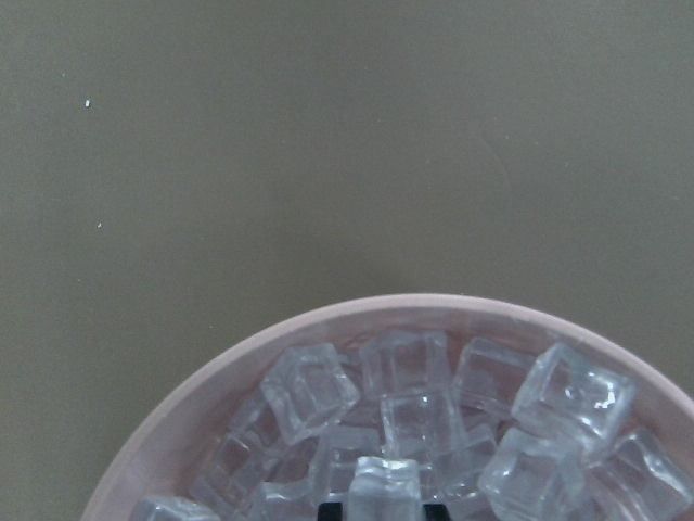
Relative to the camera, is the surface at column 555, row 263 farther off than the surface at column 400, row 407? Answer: Yes.
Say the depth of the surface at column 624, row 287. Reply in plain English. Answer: I'd estimate 228 millimetres.
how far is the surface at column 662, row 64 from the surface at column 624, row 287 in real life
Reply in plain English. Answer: They're about 106 millimetres apart.
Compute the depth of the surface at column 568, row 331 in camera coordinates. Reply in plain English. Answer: I'd say 209 millimetres.
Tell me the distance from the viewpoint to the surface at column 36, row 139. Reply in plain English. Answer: Somewhere near 246 millimetres.
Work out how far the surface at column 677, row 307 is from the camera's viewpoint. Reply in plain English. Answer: It's roughly 227 millimetres from the lens.
